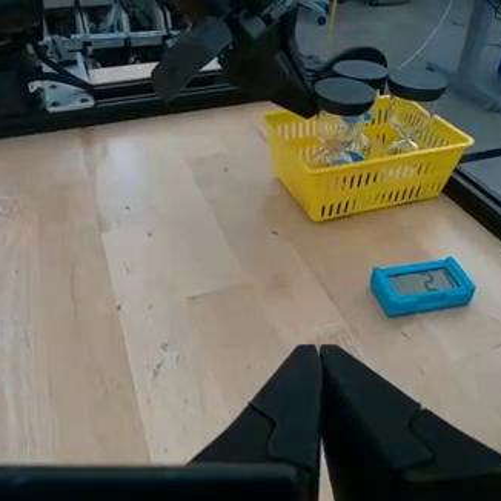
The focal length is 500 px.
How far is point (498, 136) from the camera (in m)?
2.387
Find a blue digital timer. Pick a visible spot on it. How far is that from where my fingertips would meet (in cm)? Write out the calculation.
Where the fingertips would meet: pixel (318, 363), depth ≈ 10.9 cm
Blue digital timer: pixel (421, 286), depth ≈ 34.5 cm
Ahead = object depth − fingertip depth = 34.5 − 10.9 = 23.6 cm
Right of the fingertips ≈ 9.4 cm
Down from the fingertips ≈ -1.2 cm
Straight-line distance = √(ahead² + right² + down²) = √(23.6² + 9.4² + (-1.2)²) = 25.4 cm
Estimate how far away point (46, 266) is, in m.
0.375
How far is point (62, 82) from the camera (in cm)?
56.0
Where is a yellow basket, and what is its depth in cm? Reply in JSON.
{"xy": [383, 182], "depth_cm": 41.1}
